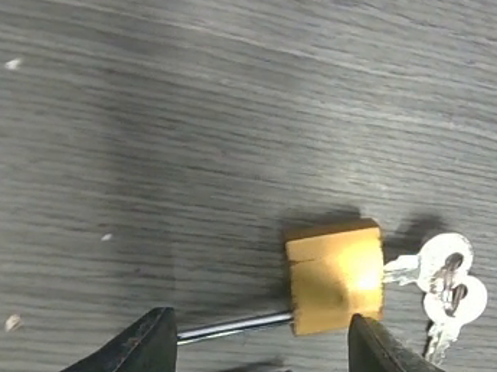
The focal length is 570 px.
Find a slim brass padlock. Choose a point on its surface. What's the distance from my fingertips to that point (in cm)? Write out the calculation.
Where the fingertips would meet: pixel (260, 322), depth ≈ 14.9 cm
Slim brass padlock: pixel (333, 261), depth ≈ 15.0 cm
Ahead = object depth − fingertip depth = 15.0 − 14.9 = 0.1 cm
Right of the fingertips ≈ 1.9 cm
Down from the fingertips ≈ -1.6 cm
Straight-line distance = √(ahead² + right² + down²) = √(0.1² + 1.9² + (-1.6)²) = 2.5 cm
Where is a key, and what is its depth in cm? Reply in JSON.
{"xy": [467, 290], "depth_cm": 17.7}
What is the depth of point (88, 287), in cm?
15.0
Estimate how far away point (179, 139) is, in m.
0.140
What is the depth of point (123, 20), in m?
0.127
